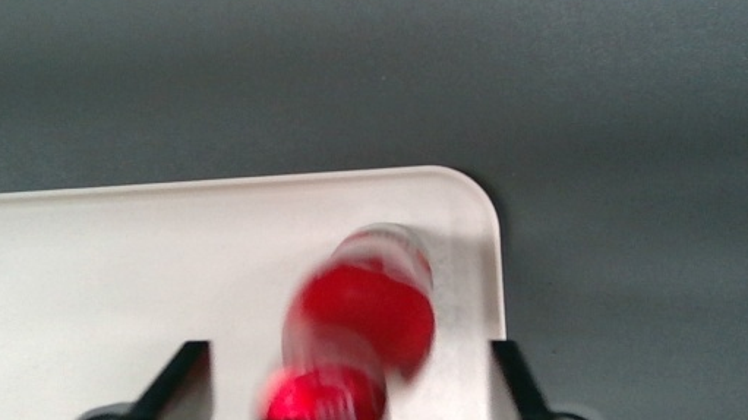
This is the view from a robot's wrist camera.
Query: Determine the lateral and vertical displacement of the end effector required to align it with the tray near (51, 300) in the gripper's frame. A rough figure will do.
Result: Left by 167 mm / down by 38 mm.
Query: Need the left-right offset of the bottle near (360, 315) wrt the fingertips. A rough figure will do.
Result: Right by 4 mm.
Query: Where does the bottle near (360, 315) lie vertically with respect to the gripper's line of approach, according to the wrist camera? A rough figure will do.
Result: Up by 8 mm.
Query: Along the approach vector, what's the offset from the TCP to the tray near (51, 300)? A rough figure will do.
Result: About 142 mm.
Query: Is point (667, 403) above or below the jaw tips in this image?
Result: Below.
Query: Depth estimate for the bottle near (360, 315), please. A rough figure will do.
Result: About 166 mm.
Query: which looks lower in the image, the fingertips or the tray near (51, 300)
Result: The fingertips.
